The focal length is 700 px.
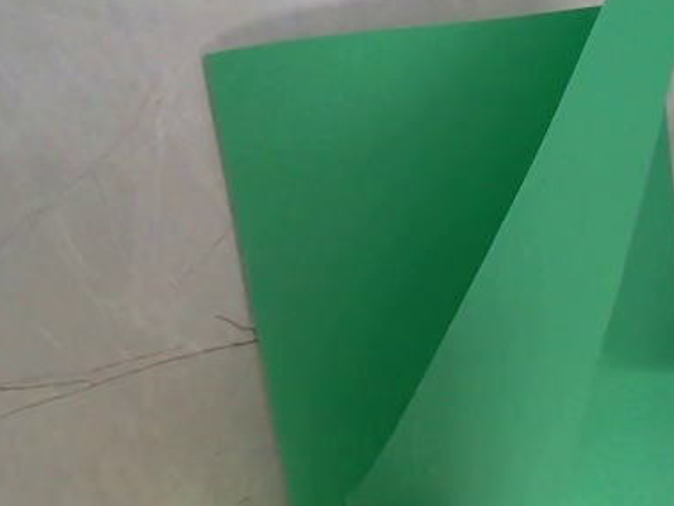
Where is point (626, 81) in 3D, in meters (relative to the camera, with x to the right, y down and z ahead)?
(0.045, -0.027, 0.109)

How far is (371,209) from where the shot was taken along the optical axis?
0.12 m

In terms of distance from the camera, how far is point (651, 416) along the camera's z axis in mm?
141

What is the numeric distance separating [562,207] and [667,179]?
0.173ft

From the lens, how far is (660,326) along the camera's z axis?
0.14 m

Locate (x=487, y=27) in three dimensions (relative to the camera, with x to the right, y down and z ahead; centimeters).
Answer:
(2.6, -3.9, 12.3)

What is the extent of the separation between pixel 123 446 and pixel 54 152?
1.68 inches

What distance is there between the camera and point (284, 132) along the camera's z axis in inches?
4.30

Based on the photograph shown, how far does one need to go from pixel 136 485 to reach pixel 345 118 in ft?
0.21

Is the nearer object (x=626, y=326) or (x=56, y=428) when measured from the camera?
(x=56, y=428)

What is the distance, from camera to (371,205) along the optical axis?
0.376 feet

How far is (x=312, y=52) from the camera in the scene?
4.37 inches

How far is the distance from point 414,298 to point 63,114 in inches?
2.37

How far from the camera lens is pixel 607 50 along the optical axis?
0.350 feet

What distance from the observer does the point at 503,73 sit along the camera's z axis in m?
0.12

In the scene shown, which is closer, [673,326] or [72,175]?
[72,175]

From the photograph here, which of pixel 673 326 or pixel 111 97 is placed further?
pixel 673 326

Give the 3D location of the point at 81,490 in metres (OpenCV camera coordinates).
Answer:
(-0.036, 0.034, 0.099)

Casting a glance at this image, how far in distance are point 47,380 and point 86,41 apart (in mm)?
47

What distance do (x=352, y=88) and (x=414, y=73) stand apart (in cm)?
1.2

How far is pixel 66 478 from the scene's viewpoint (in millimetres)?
98
